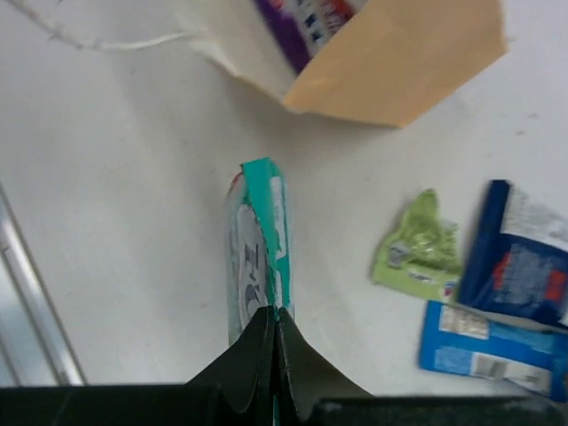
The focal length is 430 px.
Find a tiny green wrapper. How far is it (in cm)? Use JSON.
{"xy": [420, 249], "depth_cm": 38.8}
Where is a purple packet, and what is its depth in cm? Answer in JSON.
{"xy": [307, 17], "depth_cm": 32.5}
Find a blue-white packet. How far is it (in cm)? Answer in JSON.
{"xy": [490, 346], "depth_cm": 38.4}
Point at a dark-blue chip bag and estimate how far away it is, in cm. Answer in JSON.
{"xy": [543, 258], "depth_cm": 37.5}
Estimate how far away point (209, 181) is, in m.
0.387
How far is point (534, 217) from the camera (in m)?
0.392
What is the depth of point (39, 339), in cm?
34.7
